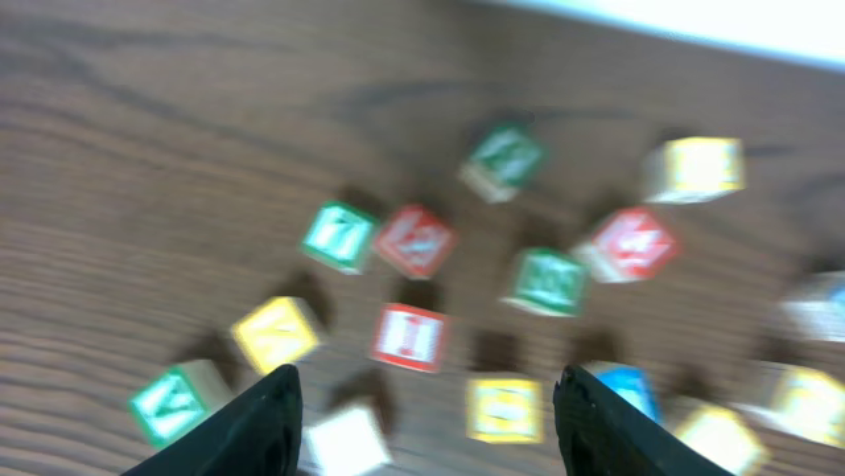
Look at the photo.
If a crop mistakenly cut the cube at x=182, y=397 out of the photo, which half was kept, right or left? right
Camera's view: is leftward or rightward the way to push the cube at x=182, y=397 so it ends up touching the block at x=409, y=344? rightward
